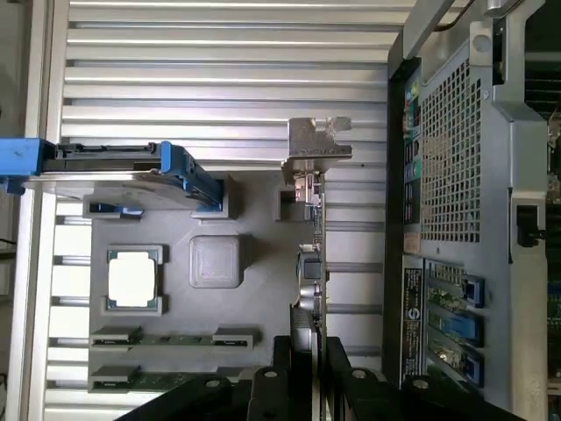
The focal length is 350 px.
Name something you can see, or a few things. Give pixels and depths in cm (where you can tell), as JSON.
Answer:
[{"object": "gpu", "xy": [312, 264]}, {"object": "gray holder", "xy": [264, 302], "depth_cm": 31.9}]

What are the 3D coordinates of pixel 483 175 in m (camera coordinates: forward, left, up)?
(0.181, -0.108, 0.021)

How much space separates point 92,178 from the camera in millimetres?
181

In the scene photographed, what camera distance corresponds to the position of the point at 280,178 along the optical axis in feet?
1.073

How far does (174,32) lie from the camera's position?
13.60 inches

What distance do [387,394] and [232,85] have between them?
0.316 m

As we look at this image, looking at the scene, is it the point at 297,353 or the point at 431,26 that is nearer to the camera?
the point at 297,353

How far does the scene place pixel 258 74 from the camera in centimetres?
34.0

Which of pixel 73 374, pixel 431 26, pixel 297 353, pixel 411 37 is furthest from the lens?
pixel 73 374

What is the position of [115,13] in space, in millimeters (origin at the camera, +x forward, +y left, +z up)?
(350, 168, 206)

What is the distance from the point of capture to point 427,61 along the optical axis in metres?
0.268

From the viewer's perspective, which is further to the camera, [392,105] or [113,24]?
[113,24]

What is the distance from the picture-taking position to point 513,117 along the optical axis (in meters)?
0.163

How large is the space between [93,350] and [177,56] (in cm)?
28.7

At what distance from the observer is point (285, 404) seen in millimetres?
80

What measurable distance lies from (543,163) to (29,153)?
0.251 metres

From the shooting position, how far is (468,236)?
0.639 ft

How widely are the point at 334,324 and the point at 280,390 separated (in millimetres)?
249
